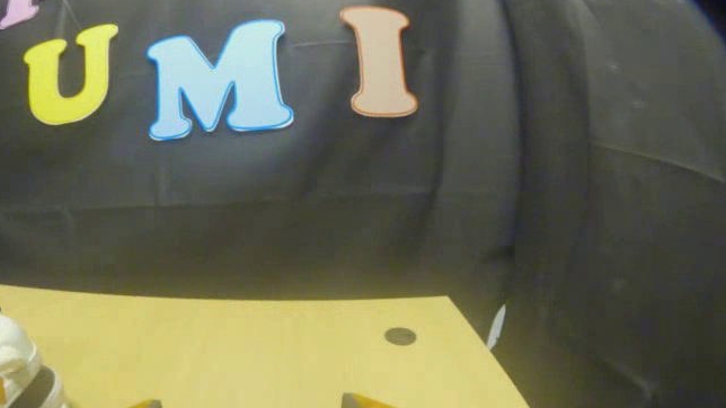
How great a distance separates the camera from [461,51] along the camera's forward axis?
78.6 cm

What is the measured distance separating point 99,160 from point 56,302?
1.345 ft

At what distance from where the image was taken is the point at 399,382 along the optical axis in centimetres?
43.7

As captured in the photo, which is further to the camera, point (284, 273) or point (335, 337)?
point (284, 273)

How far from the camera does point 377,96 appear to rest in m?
0.78

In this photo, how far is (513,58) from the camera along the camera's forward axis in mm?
790

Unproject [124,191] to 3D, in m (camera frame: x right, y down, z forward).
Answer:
(-0.554, -0.050, 0.717)

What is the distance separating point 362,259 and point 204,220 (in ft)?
1.23

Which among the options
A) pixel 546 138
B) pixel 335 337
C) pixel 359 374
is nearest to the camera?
pixel 359 374

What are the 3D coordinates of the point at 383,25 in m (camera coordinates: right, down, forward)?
(0.085, -0.478, 0.767)

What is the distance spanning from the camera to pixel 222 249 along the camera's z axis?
2.503ft

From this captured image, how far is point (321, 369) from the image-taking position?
0.46 m

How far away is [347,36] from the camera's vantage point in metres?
0.76

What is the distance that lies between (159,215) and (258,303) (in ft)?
1.15

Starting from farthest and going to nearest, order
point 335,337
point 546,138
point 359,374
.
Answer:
point 546,138 → point 335,337 → point 359,374

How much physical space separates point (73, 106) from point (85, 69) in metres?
0.12

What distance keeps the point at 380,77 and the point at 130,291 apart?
848 mm

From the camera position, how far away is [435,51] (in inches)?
31.09

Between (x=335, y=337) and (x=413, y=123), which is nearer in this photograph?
(x=335, y=337)

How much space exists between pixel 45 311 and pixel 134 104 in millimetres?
583

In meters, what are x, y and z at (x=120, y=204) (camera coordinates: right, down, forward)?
(-0.571, -0.013, 0.717)

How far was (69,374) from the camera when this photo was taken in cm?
33.0
